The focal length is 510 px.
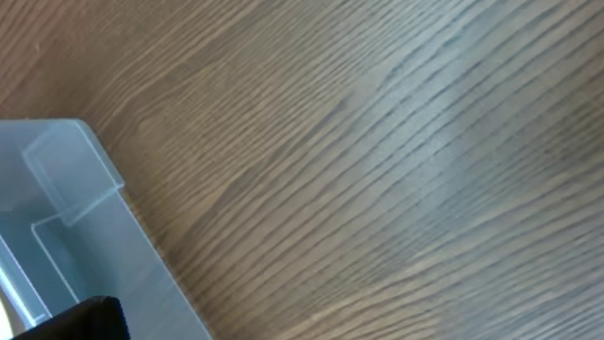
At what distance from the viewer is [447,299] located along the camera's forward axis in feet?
1.164

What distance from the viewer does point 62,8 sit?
1.404ft

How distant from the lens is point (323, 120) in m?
0.362

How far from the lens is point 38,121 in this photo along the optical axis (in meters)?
0.414

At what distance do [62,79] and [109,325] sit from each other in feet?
1.301

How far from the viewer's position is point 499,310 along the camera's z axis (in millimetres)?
342

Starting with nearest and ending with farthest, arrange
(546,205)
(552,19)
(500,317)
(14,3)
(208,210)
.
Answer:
(552,19) < (546,205) < (500,317) < (208,210) < (14,3)

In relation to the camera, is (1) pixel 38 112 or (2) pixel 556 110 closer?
(2) pixel 556 110

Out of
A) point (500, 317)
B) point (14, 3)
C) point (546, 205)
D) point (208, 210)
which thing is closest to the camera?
point (546, 205)

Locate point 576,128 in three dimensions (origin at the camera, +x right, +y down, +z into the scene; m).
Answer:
(0.171, -0.026, 0.298)

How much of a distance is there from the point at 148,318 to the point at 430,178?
0.274 meters

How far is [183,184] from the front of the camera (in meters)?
0.419

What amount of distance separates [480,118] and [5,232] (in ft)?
1.181

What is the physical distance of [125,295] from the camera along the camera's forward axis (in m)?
0.463

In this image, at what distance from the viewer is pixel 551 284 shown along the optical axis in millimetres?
325

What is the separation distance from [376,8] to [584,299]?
0.771 ft

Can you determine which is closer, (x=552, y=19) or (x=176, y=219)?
(x=552, y=19)

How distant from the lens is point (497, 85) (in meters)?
0.311

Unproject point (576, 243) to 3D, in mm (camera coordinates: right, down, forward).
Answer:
(177, 47, 313)

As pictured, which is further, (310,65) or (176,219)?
(176,219)

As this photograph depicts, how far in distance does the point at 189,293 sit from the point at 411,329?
185 millimetres

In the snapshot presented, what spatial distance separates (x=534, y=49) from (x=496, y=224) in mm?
116

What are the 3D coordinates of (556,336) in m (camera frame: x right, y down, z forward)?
(0.171, 0.112, 0.331)
